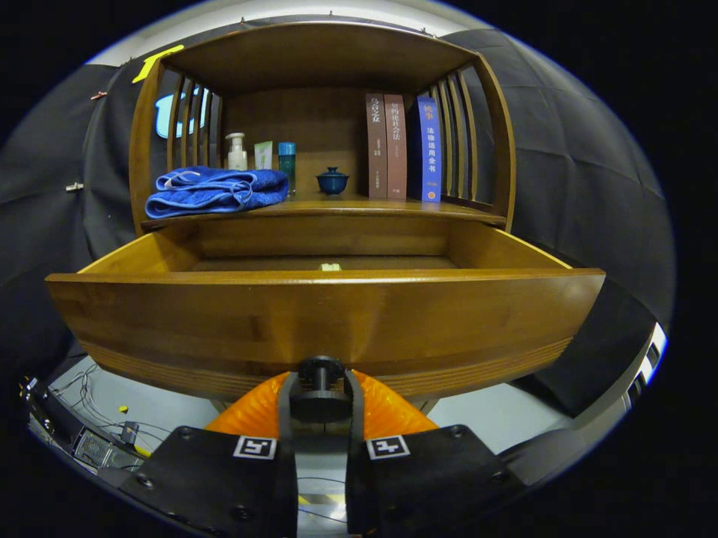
Looking at the teal bottle at (286, 166) and the spot at pixel (231, 391), the one further back is the teal bottle at (286, 166).
Of the pair the folded blue towel at (214, 190) and the lidded blue cup at (332, 181), the one farther out is the lidded blue cup.
Between the pump bottle at (235, 152) and the spot at pixel (247, 200), the one more in the foreground is the spot at pixel (247, 200).
From the look of it, the desk at (363, 210) is 28.1 cm from the camera.
The camera's distance to the dark round knob at (320, 372) comes out to 12.3 cm.
